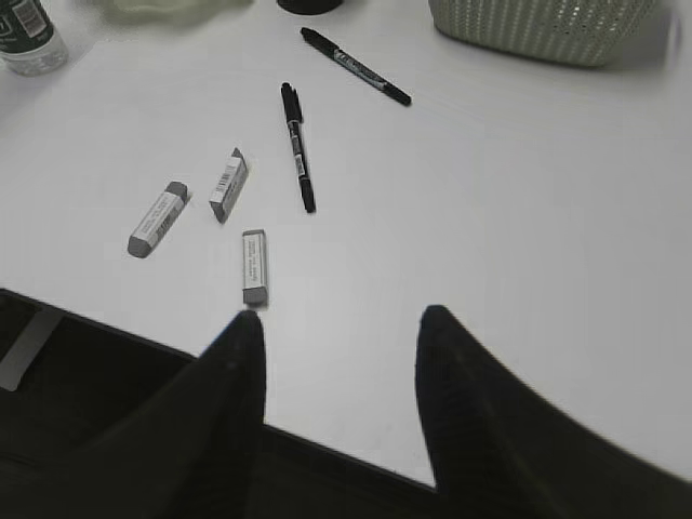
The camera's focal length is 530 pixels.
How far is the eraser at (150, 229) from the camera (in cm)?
39.4
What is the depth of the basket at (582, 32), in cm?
43.5
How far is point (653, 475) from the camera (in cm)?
6.3
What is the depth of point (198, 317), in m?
0.360
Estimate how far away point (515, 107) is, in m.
0.449
